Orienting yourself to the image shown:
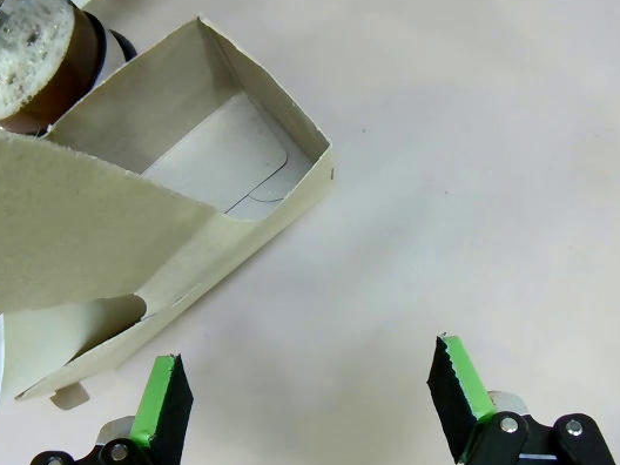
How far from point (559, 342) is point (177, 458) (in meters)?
0.222

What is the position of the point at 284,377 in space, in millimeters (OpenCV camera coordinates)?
(-14, 83, 234)

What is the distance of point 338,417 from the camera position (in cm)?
22.9

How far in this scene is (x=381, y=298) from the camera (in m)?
0.234

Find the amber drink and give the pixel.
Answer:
(33, 63)

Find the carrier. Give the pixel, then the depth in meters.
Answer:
(204, 187), 0.248 meters

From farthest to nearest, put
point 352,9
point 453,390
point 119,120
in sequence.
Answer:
point 352,9 → point 119,120 → point 453,390

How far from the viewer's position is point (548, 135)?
23.3 centimetres

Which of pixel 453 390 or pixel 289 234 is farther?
pixel 289 234

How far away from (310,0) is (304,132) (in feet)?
0.387

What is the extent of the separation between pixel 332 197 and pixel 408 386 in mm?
116

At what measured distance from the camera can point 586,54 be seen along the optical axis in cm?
23.5

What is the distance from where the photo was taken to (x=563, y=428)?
0.083 metres

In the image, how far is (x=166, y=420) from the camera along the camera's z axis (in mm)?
101

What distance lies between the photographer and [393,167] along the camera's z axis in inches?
9.45

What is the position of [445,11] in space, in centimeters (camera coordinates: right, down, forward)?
(9.1, -14.6, 24.6)

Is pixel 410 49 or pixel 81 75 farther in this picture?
pixel 410 49

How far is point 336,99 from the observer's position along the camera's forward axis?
0.809 ft

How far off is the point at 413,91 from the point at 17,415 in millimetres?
360
